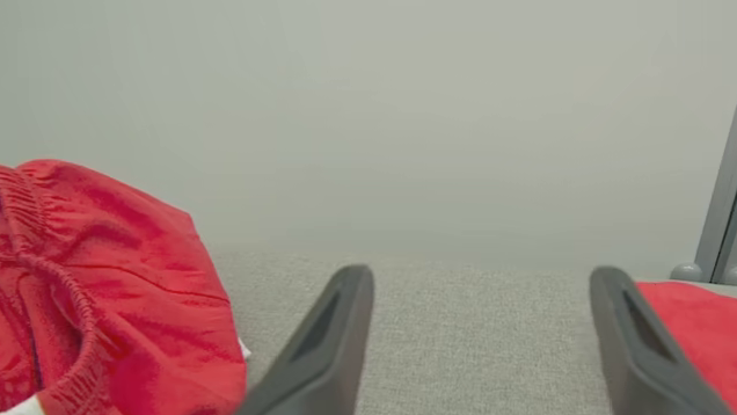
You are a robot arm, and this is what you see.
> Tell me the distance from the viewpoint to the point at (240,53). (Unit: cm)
74.5 centimeters
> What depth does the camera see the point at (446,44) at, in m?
0.670 meters
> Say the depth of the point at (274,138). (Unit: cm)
77.8 centimeters
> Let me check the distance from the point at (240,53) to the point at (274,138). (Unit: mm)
107 millimeters
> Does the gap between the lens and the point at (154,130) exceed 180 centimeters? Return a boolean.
false
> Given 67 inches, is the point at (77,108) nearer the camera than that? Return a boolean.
true
